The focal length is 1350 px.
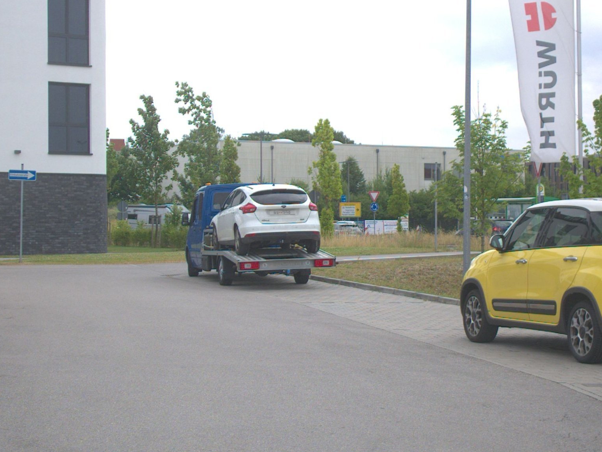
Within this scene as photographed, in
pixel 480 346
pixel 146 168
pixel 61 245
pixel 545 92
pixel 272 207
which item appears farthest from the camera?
pixel 146 168

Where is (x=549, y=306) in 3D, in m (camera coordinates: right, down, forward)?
(2.61, 0.84, 14.20)

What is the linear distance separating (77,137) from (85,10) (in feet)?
15.4

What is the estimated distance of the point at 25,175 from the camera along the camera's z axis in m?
39.6

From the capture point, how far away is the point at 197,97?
53.0m

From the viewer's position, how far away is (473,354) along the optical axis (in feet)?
47.4

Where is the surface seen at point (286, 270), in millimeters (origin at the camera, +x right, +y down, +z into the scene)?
(-299, 916, 27623)

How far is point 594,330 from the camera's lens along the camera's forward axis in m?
13.3

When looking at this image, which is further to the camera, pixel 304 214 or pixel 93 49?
pixel 93 49

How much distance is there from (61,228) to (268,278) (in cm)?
2193

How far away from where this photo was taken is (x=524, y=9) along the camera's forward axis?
3039 cm

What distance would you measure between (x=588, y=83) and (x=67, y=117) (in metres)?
24.1

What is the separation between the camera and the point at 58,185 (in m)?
47.9

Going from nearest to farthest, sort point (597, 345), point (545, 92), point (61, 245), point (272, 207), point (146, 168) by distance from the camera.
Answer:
point (597, 345) → point (272, 207) → point (545, 92) → point (61, 245) → point (146, 168)

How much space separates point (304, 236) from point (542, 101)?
6.81 m

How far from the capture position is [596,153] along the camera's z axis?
86.1 ft

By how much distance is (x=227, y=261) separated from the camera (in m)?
30.6

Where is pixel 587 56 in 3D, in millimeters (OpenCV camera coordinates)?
(6320, -3701, 29877)

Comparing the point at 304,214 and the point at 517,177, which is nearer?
the point at 304,214

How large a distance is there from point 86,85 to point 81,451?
41692 mm

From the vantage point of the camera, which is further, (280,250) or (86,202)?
(86,202)

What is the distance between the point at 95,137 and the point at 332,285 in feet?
74.2

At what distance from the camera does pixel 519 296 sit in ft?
49.5
